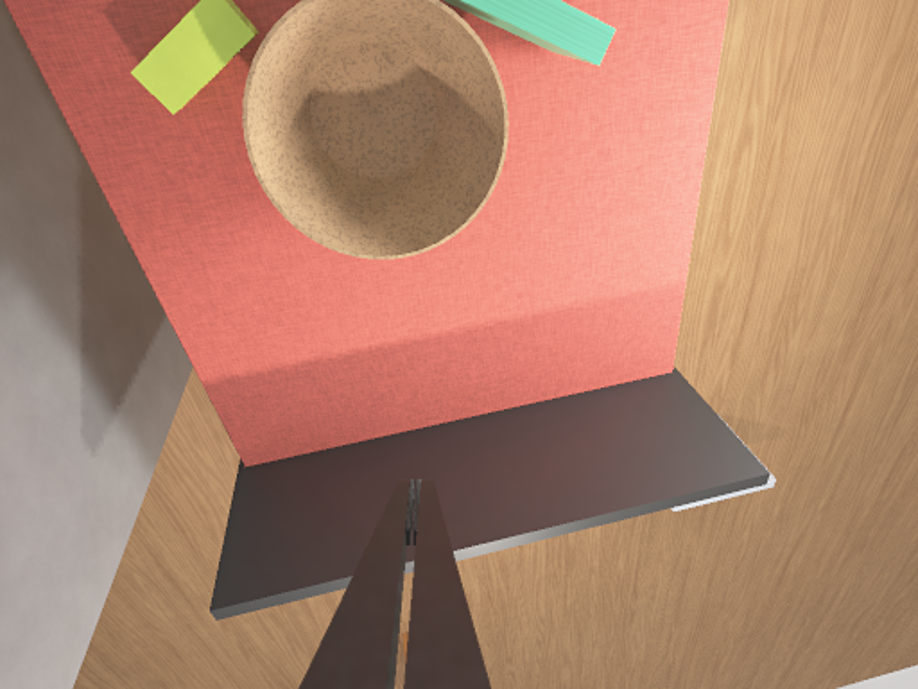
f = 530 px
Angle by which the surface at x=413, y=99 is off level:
0°
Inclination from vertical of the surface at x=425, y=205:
24°
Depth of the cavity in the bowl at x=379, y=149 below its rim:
10.0 cm
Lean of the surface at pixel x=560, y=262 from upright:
90°
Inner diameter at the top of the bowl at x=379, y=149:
20.4 cm
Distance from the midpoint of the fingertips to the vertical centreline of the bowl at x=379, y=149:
3.3 cm
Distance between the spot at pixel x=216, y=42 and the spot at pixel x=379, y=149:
16.1 cm
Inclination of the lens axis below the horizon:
54°
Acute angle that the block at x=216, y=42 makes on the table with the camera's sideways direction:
36°
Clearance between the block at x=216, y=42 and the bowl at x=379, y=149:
3.6 cm
